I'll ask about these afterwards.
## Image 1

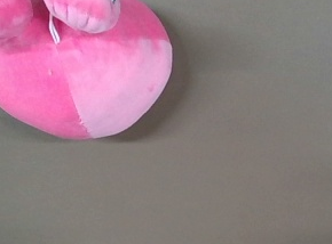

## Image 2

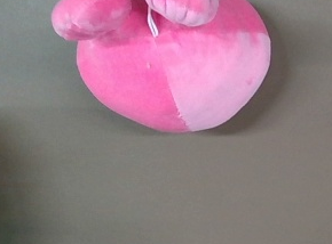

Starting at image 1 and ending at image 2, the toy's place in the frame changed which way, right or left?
right
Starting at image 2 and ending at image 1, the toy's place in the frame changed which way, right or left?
left
